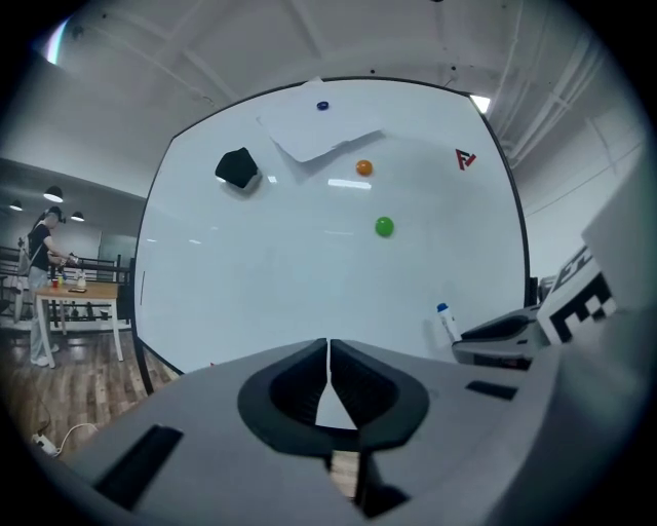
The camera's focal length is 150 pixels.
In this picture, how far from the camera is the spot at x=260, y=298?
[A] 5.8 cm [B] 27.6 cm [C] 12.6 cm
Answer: [B]
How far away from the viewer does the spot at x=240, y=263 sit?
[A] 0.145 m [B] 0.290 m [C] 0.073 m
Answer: [B]
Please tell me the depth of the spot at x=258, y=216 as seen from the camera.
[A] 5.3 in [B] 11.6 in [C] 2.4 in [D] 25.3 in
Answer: [B]
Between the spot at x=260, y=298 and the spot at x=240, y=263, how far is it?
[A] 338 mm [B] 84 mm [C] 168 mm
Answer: [B]
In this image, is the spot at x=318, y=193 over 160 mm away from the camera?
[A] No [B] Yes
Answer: [B]
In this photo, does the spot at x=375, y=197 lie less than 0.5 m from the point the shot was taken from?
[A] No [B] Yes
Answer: [B]
